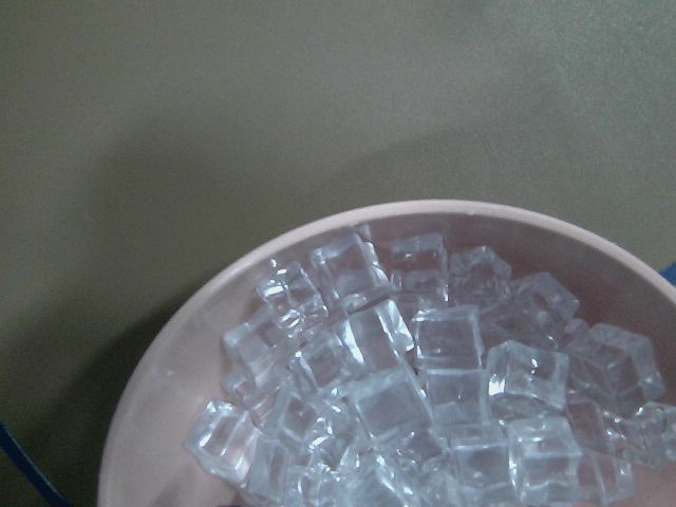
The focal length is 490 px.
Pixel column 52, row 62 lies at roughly 221 mm from the camera.
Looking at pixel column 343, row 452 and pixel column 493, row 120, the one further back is pixel column 493, row 120.
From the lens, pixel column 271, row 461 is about 197 mm away.
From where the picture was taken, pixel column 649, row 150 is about 223 mm away.
